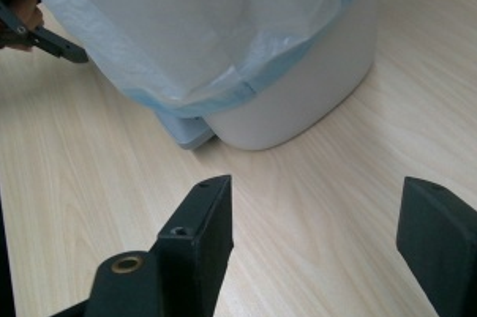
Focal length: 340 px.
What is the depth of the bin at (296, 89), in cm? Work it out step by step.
Actual span: about 15.5 cm
Opposite edges: (230, 143), (375, 27)
Span in pixels = sqrt((375 - 230)^2 + (143 - 27)^2) = 186 px
Distance = focal length * actual span / span in pixels = 340 * 15.5 / 186 = 28.3 cm
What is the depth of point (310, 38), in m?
0.204
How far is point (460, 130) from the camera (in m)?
0.274
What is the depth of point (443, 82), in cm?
29.8
